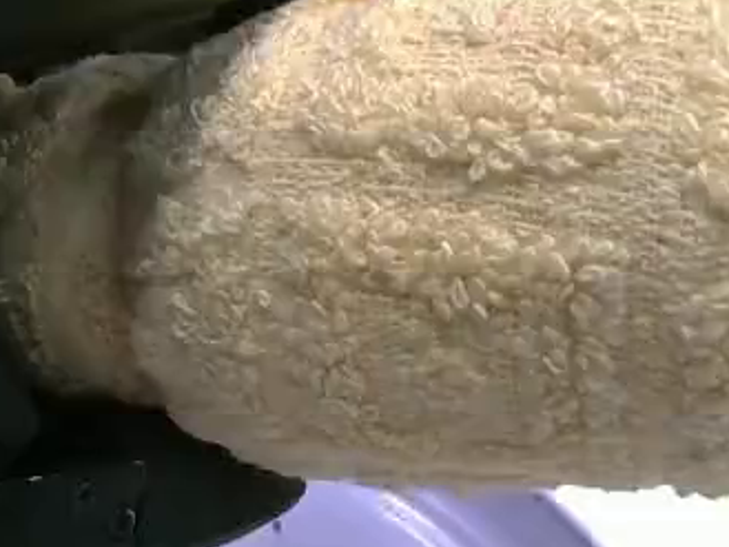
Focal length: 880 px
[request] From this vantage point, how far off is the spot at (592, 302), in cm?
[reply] Approximately 7.2 centimeters.
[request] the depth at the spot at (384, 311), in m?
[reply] Roughly 0.076 meters.
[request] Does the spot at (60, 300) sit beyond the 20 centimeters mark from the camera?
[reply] No
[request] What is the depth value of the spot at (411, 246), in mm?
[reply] Looks like 75 millimeters.
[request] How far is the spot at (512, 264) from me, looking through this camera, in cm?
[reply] Maybe 7.3 centimeters.
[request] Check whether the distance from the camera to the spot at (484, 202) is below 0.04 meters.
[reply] No
